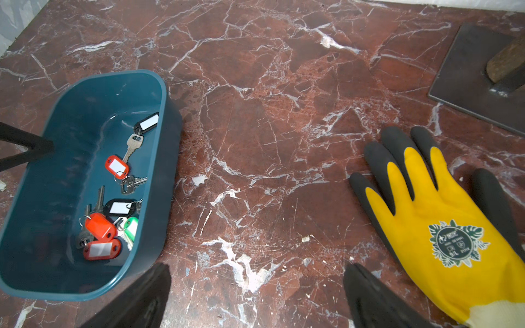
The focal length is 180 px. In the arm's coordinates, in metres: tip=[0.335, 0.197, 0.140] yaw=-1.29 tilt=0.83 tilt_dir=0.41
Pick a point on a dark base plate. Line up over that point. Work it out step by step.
Dark base plate: at (462, 84)
Spot straight below the gripper: (273, 253)
Offset right in the image ≈ 0.264 m
Offset up in the image ≈ 0.201 m
Image right, in the arm's axes = (cos(yaw), sin(yaw)) = (cos(-1.29), sin(-1.29)) = (0.277, -0.961)
Image up, in the arm's axes = (-sin(yaw), cos(yaw)) = (0.961, 0.277)
Move = offset right × image right + offset up × image up = 0.264 × (0.277, -0.961) + 0.201 × (0.961, 0.277) = (0.266, -0.198) m
New position = tip + move = (0.335, 0.197) + (0.266, -0.198) = (0.601, -0.001) m
Length of the move = √(0.266² + (-0.198)²) = 0.332 m
Lined up before moving (within 0.02 m)? 0.332 ≥ 0.02, so no
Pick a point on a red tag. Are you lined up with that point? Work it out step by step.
Red tag: at (99, 249)
Spot straight below the gripper: (273, 253)
Offset right in the image ≈ -0.220 m
Offset up in the image ≈ 0.001 m
Image right, in the arm's axes = (cos(yaw), sin(yaw)) = (cos(-1.29), sin(-1.29)) = (0.277, -0.961)
Image up, in the arm's axes = (-sin(yaw), cos(yaw)) = (0.961, 0.277)
Move = offset right × image right + offset up × image up = -0.220 × (0.277, -0.961) + 0.001 × (0.961, 0.277) = (-0.060, 0.212) m
New position = tip + move = (0.335, 0.197) + (-0.060, 0.212) = (0.275, 0.409) m
Length of the move = √((-0.060)² + 0.212²) = 0.220 m
Lined up (within 0.02 m)? 0.220 ≥ 0.02, so no
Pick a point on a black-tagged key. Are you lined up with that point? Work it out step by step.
Black-tagged key: at (146, 124)
Spot straight below the gripper: (273, 253)
Offset right in the image ≈ -0.190 m
Offset up in the image ≈ 0.168 m
Image right, in the arm's axes = (cos(yaw), sin(yaw)) = (cos(-1.29), sin(-1.29)) = (0.277, -0.961)
Image up, in the arm's axes = (-sin(yaw), cos(yaw)) = (0.961, 0.277)
Move = offset right × image right + offset up × image up = -0.190 × (0.277, -0.961) + 0.168 × (0.961, 0.277) = (0.109, 0.229) m
New position = tip + move = (0.335, 0.197) + (0.109, 0.229) = (0.444, 0.426) m
Length of the move = √(0.109² + 0.229²) = 0.254 m
Lined up (within 0.02 m)? 0.254 ≥ 0.02, so no
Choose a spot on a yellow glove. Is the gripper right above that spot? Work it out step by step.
Yellow glove: at (452, 252)
Spot straight below the gripper: (273, 253)
Offset right in the image ≈ 0.173 m
Offset up in the image ≈ 0.004 m
Image right, in the arm's axes = (cos(yaw), sin(yaw)) = (cos(-1.29), sin(-1.29)) = (0.277, -0.961)
Image up, in the arm's axes = (-sin(yaw), cos(yaw)) = (0.961, 0.277)
Move = offset right × image right + offset up × image up = 0.173 × (0.277, -0.961) + 0.004 × (0.961, 0.277) = (0.052, -0.165) m
New position = tip + move = (0.335, 0.197) + (0.052, -0.165) = (0.387, 0.032) m
Length of the move = √(0.052² + (-0.165)²) = 0.173 m
Lined up (within 0.02 m)? 0.173 ≥ 0.02, so no
